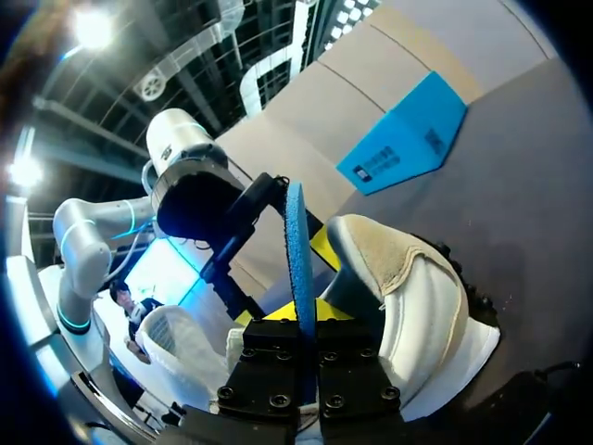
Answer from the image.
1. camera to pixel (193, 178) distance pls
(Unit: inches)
About 4.9 inches.
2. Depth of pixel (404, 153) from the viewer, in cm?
About 34.6 centimeters.
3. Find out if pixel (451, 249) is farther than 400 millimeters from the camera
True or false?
False.
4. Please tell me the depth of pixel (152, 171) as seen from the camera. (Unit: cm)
About 23.4 centimeters.
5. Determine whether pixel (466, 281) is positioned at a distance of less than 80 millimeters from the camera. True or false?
False.
